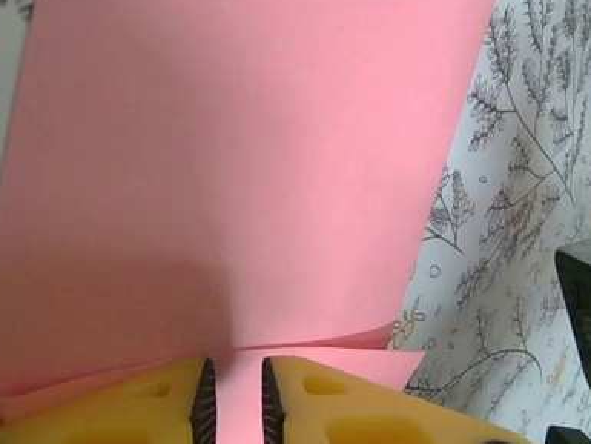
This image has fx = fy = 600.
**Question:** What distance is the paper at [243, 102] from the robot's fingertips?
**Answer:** 44 mm

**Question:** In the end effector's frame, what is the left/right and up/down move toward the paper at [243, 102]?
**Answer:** right: 1 mm, then up: 42 mm

